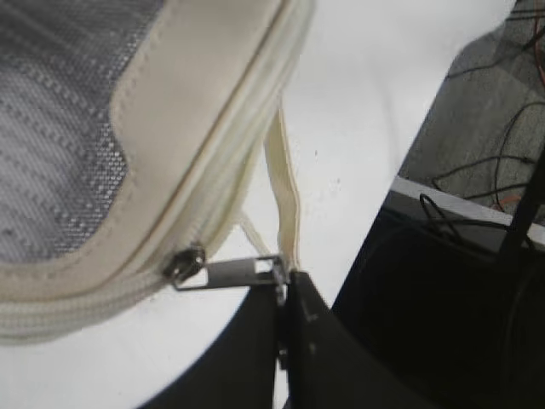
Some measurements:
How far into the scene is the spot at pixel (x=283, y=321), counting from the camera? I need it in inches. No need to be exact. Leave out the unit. 4
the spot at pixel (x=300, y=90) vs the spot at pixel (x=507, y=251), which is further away spot at pixel (x=507, y=251)
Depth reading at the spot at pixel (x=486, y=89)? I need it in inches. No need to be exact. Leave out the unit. 46
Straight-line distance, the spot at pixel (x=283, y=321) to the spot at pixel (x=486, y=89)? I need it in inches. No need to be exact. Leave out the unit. 49
